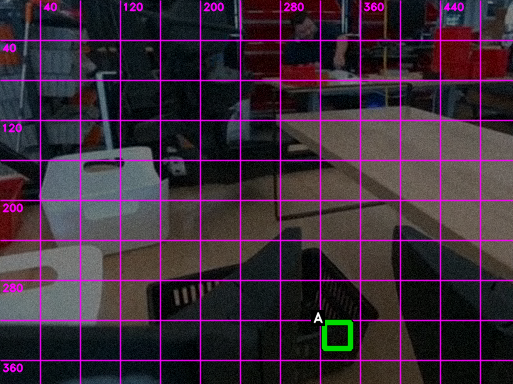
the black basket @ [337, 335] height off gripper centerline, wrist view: down 0.155 m
